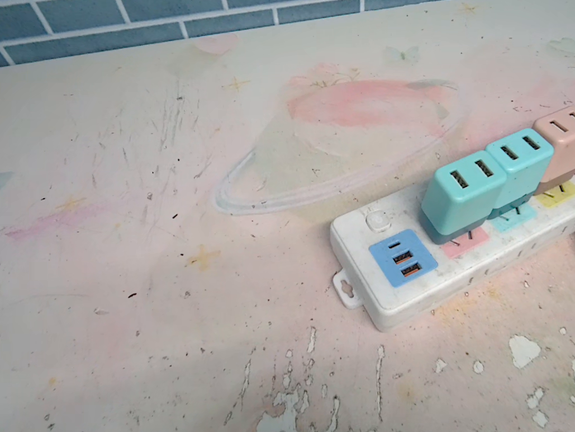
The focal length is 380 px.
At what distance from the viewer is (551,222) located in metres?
0.233

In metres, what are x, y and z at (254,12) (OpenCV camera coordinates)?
(-0.041, -0.263, 0.554)

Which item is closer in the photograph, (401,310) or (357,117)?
(401,310)

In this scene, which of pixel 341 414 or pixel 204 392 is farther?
pixel 204 392

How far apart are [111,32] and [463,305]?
54.9 centimetres

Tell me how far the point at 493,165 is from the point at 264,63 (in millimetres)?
332

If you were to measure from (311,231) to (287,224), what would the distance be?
2.1cm

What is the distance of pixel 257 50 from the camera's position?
491 millimetres

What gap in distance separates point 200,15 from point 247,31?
0.075 m

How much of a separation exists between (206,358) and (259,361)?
0.035 meters

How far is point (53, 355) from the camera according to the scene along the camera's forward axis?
27.8 cm

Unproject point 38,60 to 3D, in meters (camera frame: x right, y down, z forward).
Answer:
(-0.318, -0.190, 0.574)

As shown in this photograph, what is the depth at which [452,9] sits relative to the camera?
50.1 centimetres

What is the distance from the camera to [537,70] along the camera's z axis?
1.285 feet

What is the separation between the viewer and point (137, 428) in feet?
0.772

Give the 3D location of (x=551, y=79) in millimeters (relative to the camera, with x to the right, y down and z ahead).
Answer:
(294, -142, 379)

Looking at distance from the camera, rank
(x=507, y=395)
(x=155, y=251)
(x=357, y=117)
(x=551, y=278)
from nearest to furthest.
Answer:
(x=507, y=395), (x=551, y=278), (x=155, y=251), (x=357, y=117)

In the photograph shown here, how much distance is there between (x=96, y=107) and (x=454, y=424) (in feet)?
1.480

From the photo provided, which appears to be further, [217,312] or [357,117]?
[357,117]

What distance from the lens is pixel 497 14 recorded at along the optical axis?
478 millimetres

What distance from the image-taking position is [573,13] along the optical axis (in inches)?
18.06

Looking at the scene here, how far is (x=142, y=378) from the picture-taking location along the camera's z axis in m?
0.254

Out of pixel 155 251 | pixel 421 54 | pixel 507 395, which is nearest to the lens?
pixel 507 395
